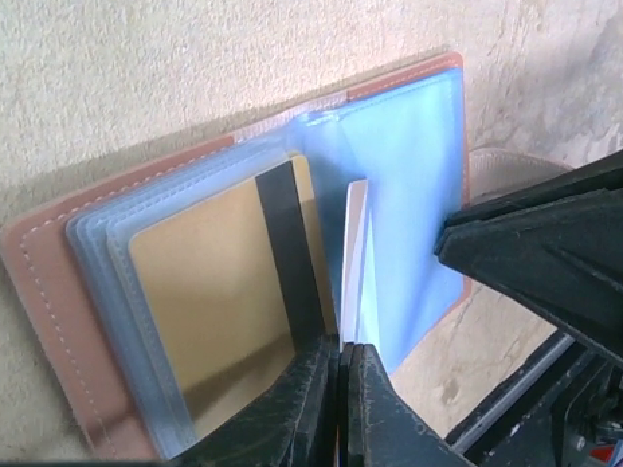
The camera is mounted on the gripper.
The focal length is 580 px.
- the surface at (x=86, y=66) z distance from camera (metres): 0.127
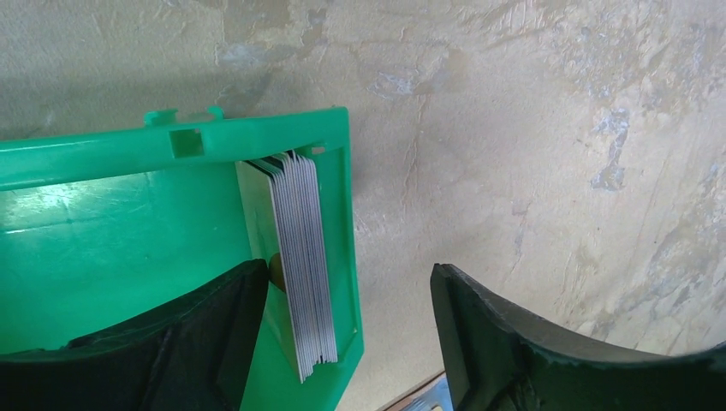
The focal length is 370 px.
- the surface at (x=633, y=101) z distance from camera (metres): 0.241
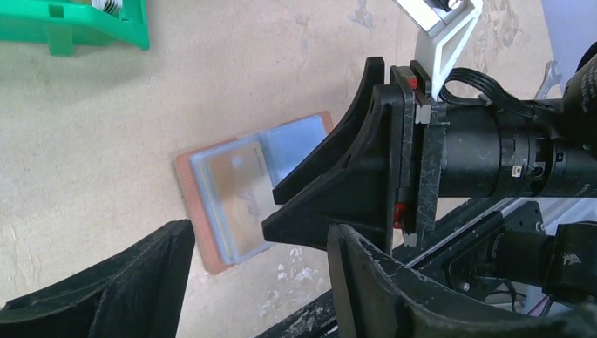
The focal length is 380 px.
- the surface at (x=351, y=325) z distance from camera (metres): 0.112
